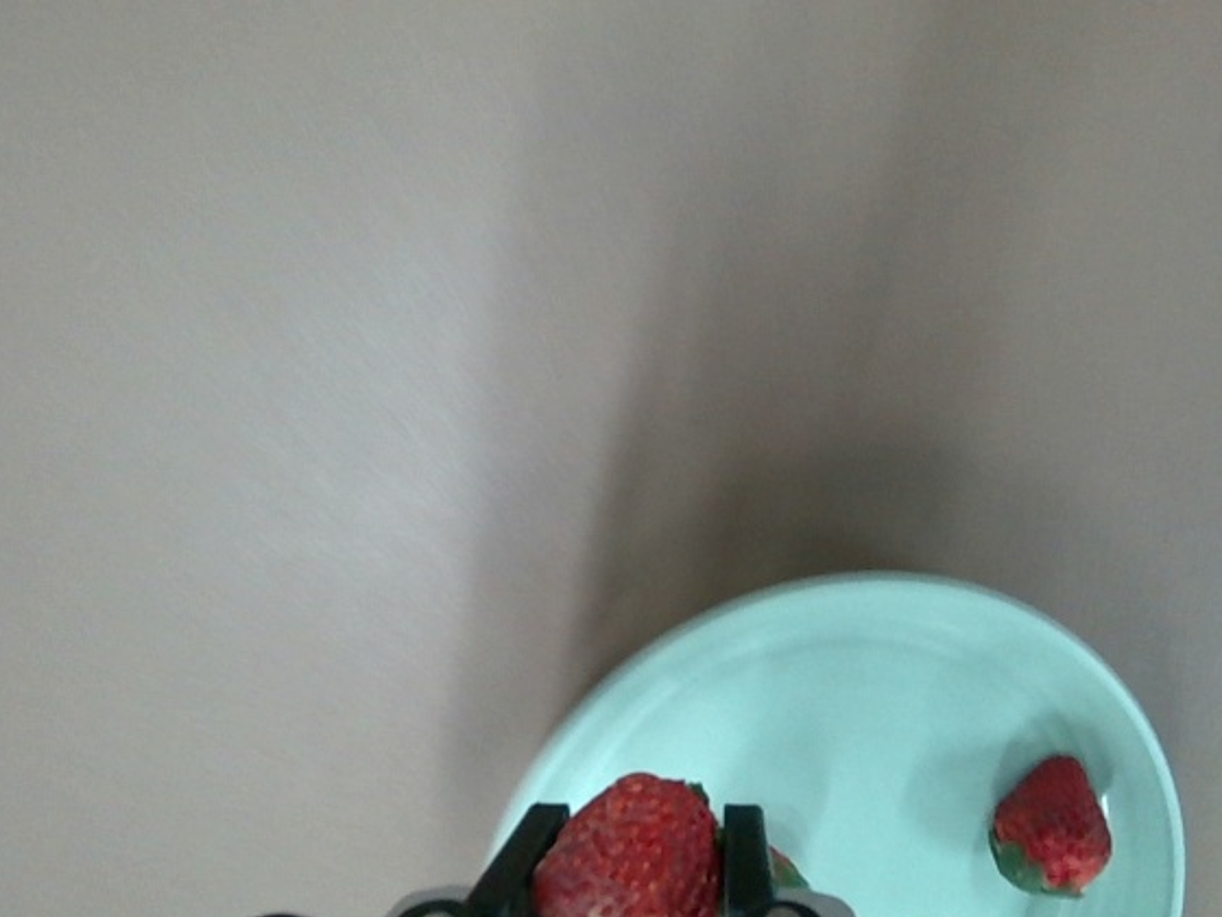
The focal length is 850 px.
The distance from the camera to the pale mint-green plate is 24.4 centimeters.
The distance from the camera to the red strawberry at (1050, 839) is 23.5 centimeters.
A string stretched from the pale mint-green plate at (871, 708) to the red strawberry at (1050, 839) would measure 6.1 centimeters.
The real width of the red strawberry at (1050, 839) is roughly 3.2 centimeters.
